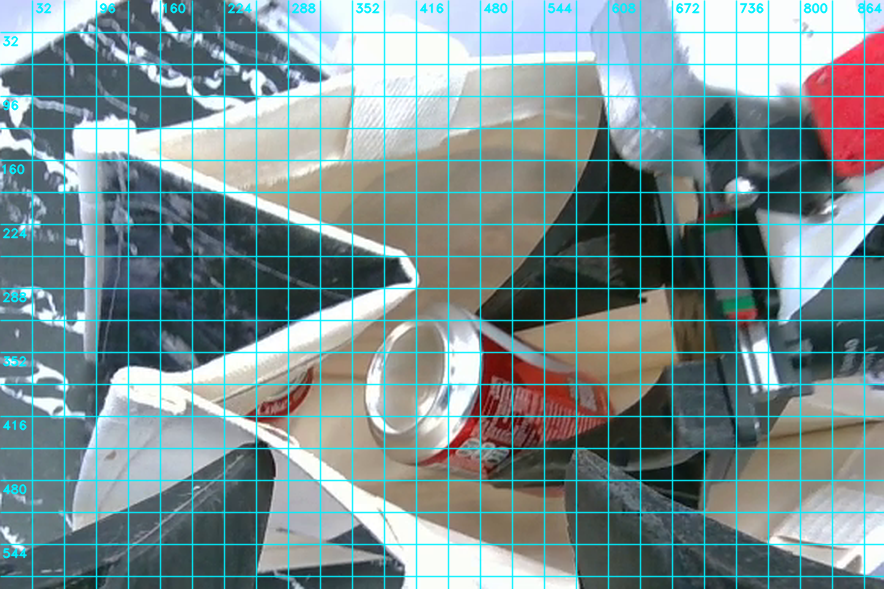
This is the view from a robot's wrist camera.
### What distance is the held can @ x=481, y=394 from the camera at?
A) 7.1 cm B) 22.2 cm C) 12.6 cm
B

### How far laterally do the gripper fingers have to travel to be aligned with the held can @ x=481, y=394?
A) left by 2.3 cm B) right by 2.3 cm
B

